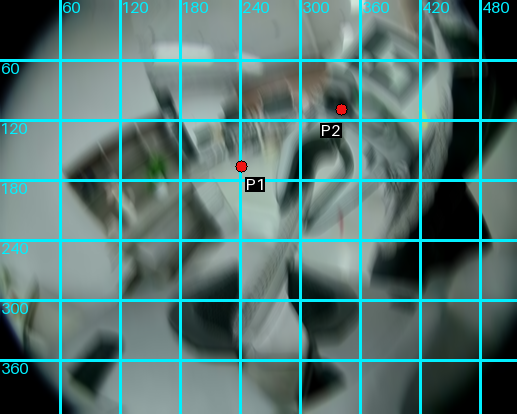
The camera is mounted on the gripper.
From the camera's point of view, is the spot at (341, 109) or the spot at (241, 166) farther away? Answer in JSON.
{"answer": "spot at (241, 166)"}
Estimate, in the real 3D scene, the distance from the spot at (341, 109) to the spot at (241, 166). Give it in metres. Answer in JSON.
{"answer_m": 2.86}
